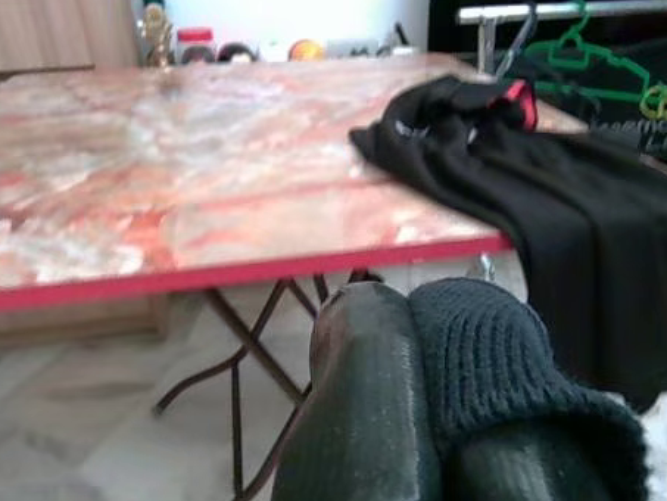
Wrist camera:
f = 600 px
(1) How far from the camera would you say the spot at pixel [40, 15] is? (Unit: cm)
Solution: approximately 114.4 cm
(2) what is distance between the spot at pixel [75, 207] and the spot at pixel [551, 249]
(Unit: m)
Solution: approximately 0.405 m
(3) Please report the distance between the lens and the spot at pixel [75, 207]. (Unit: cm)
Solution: approximately 53.6 cm
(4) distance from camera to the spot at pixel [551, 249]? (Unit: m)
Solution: approximately 0.469 m
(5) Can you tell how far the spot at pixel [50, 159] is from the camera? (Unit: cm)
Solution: approximately 66.2 cm
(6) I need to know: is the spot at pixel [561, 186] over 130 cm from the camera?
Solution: no
